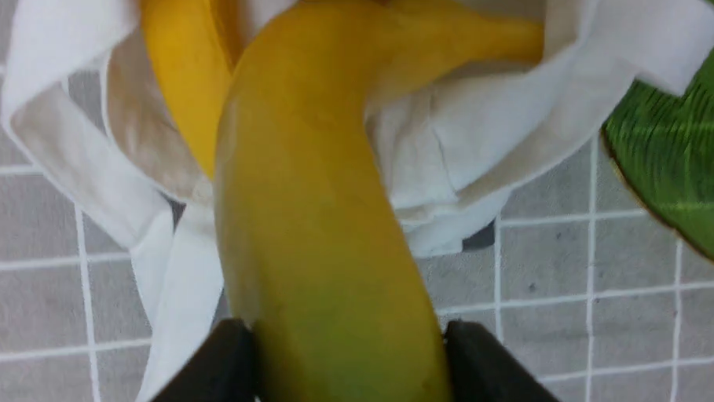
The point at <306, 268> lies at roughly 10.5 centimeters from the camera.
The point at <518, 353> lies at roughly 35.7 centimeters from the camera.
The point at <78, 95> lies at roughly 29.4 centimeters from the camera.
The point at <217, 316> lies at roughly 29.2 centimeters from the camera.
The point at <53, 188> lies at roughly 29.9 centimeters from the camera.
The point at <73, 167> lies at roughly 29.8 centimeters from the camera.
